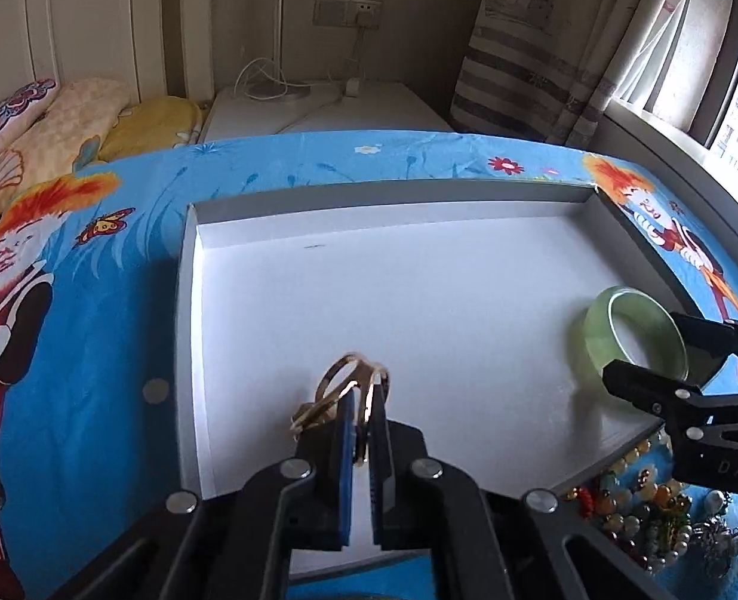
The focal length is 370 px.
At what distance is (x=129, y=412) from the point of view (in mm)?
127

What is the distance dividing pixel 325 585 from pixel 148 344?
0.129 meters

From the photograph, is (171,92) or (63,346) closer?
(63,346)

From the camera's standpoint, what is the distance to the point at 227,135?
60.6 cm

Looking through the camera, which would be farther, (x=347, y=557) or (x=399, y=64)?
(x=399, y=64)

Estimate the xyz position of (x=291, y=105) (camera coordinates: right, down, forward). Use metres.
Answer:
(-0.167, -0.428, 0.720)

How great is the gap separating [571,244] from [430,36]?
915 millimetres

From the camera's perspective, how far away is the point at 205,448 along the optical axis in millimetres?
114

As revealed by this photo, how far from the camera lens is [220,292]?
17.0cm

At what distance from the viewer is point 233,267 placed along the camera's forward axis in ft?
0.595

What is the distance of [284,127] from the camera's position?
2.106 feet

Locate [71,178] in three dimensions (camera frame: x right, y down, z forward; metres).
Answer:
(-0.262, -0.110, 0.234)

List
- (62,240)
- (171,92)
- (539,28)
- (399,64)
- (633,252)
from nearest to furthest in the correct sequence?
(62,240) < (633,252) < (539,28) < (171,92) < (399,64)

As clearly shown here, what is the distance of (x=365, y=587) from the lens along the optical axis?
0.318ft

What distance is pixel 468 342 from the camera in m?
0.169

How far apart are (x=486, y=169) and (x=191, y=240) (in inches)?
9.70

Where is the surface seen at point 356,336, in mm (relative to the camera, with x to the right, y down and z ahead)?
(-5, 16, 165)

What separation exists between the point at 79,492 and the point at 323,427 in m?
0.115

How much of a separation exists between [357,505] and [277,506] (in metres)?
0.068

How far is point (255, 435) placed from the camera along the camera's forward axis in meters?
0.128

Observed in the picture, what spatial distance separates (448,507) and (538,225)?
233 mm

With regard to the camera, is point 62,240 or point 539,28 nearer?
point 62,240

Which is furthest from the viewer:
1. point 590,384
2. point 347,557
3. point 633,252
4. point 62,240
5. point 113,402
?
point 633,252
